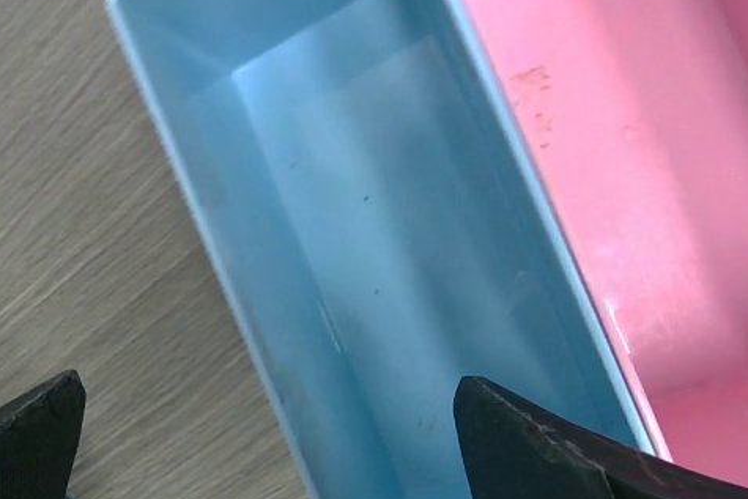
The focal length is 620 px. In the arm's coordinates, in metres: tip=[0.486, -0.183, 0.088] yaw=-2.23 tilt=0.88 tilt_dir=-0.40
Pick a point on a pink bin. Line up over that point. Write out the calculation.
Pink bin: at (640, 43)
Going straight down, the gripper lands at: (305, 370)
Offset right in the image ≈ 0.092 m
Offset up in the image ≈ 0.097 m
Image right, in the arm's axes = (cos(yaw), sin(yaw)) = (cos(-2.23), sin(-2.23)) = (-0.612, -0.790)
Image up, in the arm's axes = (-sin(yaw), cos(yaw)) = (0.790, -0.612)
Move = offset right × image right + offset up × image up = 0.092 × (-0.612, -0.790) + 0.097 × (0.790, -0.612) = (0.020, -0.132) m
New position = tip + move = (0.486, -0.183) + (0.020, -0.132) = (0.506, -0.315) m
Distance to move = √(0.020² + (-0.132)²) = 0.134 m
Lined up to begin with (within 0.02 m)? 0.134 ≥ 0.02, so no
